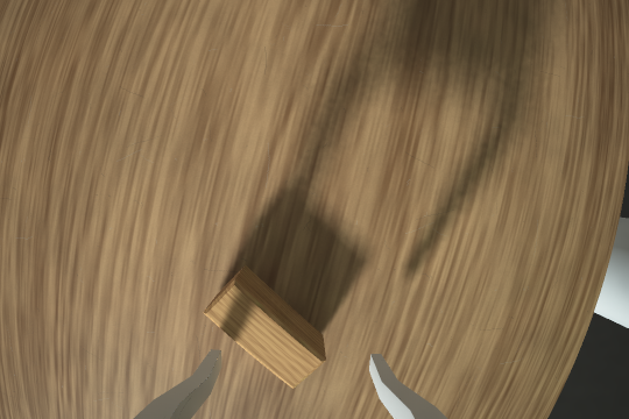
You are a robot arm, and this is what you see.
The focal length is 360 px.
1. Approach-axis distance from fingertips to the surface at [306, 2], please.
0.029 m
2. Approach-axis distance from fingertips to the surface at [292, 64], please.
0.029 m
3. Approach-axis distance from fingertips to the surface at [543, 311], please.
0.027 m
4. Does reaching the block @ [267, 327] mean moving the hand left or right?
Left
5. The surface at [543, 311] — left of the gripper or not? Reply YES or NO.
NO
